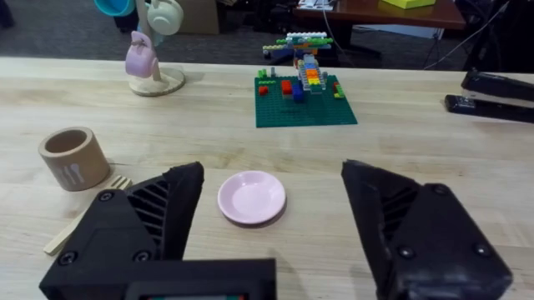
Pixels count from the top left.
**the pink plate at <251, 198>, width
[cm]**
7.9 centimetres

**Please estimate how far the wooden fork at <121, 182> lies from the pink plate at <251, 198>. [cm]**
16.7 centimetres

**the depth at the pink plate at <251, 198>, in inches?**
14.2 inches

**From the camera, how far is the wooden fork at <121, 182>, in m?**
0.383 metres

